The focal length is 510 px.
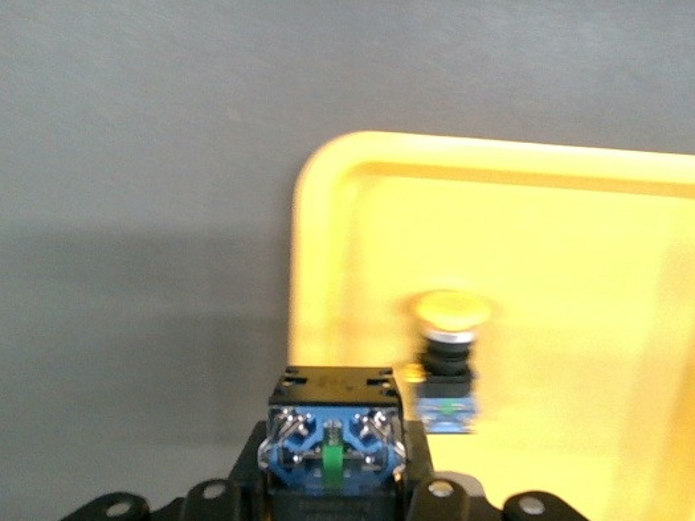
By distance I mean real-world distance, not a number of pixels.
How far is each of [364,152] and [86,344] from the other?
0.206 meters

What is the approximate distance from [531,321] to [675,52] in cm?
16.5

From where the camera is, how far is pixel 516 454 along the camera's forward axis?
327mm

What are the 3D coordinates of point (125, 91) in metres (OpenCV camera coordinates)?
(-0.118, -0.090, 0.278)

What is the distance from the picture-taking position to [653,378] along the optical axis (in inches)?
12.31

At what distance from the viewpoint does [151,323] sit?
0.310m

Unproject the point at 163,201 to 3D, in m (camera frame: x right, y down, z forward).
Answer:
(-0.103, -0.033, 0.292)

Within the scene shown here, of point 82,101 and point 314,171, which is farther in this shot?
point 82,101

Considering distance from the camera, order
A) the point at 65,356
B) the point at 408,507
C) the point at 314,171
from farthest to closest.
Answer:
the point at 65,356, the point at 314,171, the point at 408,507

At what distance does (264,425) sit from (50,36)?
0.788 ft

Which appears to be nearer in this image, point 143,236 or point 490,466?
point 143,236

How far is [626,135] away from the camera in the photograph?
27.8 cm

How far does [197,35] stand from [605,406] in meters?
0.324

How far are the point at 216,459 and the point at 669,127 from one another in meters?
0.337

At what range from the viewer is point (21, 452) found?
1.092 feet

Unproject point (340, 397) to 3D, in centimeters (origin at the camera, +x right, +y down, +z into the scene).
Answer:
(-0.2, 3.5, 13.1)

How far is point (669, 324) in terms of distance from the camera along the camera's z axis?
304mm

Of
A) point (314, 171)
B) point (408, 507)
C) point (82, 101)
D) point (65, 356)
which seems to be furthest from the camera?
point (65, 356)

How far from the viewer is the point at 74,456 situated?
1.093 ft

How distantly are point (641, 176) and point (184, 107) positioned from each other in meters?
0.241

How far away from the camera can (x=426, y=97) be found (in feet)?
0.903

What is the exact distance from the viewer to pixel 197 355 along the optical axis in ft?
1.031
